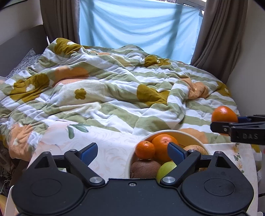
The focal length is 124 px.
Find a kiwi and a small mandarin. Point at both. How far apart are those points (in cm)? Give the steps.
Kiwi: pixel (145, 169), depth ~ 19.7 cm
Small mandarin: pixel (145, 150), depth ~ 21.2 cm
Offset in the image plane ~ 3.1 cm
Depth offset = 21.2 - 19.7 = 1.5 cm
Total distance = sqrt(offset in the image plane**2 + depth offset**2) = sqrt(3.1**2 + 1.5**2) = 3.4 cm
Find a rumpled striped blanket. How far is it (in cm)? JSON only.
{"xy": [107, 93], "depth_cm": 62.2}
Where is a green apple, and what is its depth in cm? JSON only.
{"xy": [165, 169], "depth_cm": 17.2}
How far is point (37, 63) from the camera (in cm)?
67.3
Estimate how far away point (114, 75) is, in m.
0.724
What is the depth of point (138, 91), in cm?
61.7
